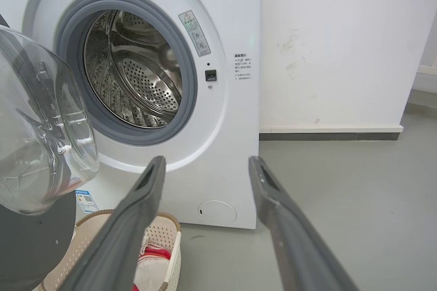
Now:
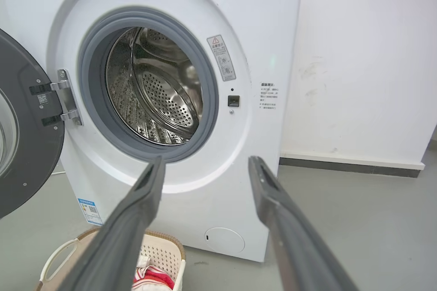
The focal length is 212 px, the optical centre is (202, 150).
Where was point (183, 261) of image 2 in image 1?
[179, 233]
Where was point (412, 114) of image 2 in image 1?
[388, 79]
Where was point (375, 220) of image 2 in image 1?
[358, 182]
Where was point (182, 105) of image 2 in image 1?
[166, 90]
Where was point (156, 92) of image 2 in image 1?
[138, 78]
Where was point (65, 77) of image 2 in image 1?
[44, 68]
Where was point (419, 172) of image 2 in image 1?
[398, 135]
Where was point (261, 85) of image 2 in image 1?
[235, 56]
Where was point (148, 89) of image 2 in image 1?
[130, 77]
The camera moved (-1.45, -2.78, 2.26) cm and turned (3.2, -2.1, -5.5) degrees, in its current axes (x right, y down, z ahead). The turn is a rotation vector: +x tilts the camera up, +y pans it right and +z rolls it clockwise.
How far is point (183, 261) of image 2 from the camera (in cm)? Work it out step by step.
Same point in image 1: (179, 233)
Lens distortion: small
Corrected for the turn = (179, 233) rotated by (-3.2, 2.1, 5.5) degrees = (178, 244)
Disparity in y = 244 − 261 = -17 px
Pixels from centre = 244 − 150 = 94 px
Depth = (focal length × move down − pixels from centre × move ahead) ÷ disparity = (212 × (-2.78) − 94 × 2.26) ÷ (-17) = (-589.36 − 212.44) ÷ (-17) = -801.8 ÷ (-17) = 47.2 cm
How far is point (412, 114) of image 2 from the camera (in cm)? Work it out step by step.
Same point in image 1: (388, 79)
Lens distortion: too large to triangulate
Depth ≈ 81.2 cm
